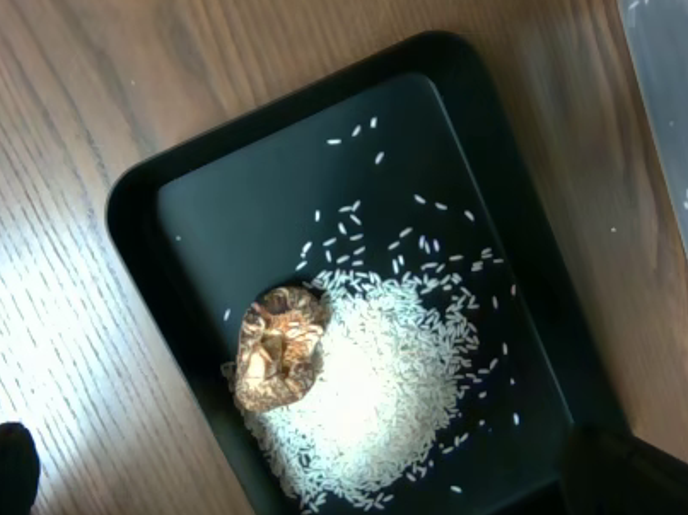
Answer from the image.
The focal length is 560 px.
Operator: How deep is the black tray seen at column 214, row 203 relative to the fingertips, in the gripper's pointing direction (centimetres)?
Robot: 19.6
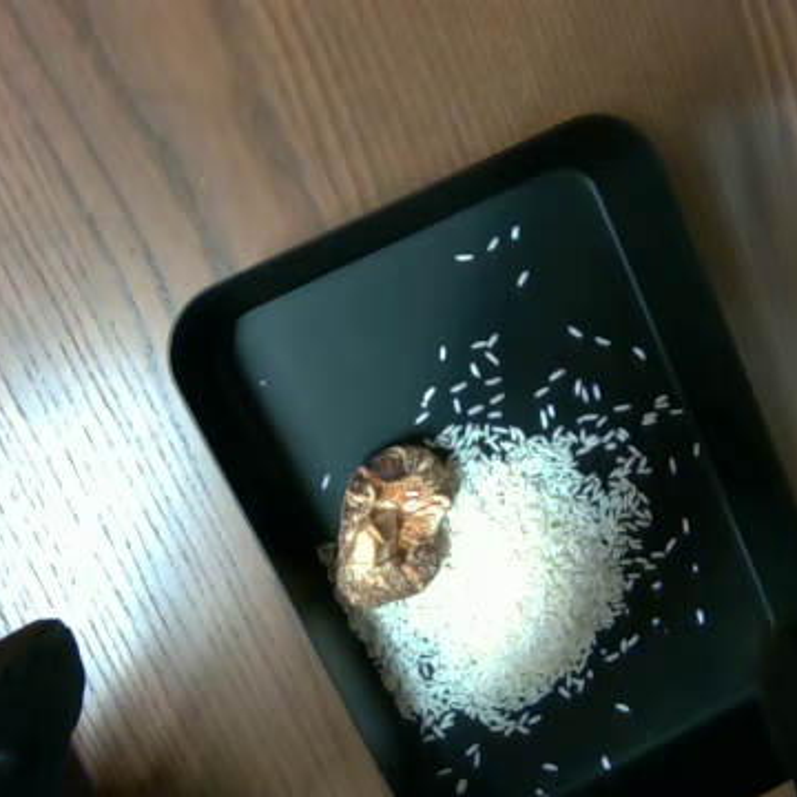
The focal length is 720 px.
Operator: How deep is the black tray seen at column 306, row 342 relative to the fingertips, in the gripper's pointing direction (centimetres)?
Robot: 19.5
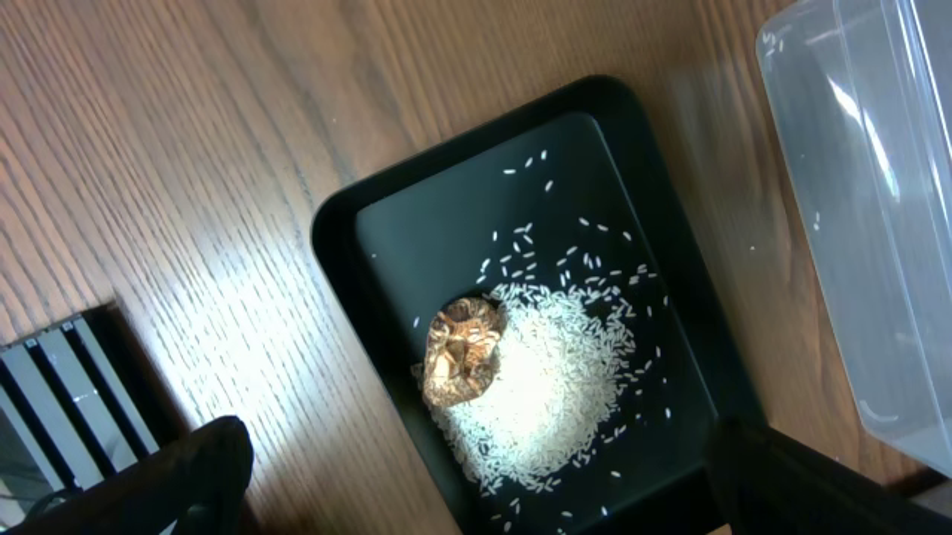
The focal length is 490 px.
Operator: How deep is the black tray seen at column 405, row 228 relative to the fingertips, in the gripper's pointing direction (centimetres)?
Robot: 19.5
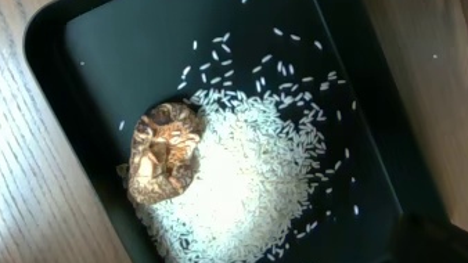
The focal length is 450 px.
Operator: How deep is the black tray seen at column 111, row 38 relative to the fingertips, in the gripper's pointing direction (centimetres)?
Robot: 19.5
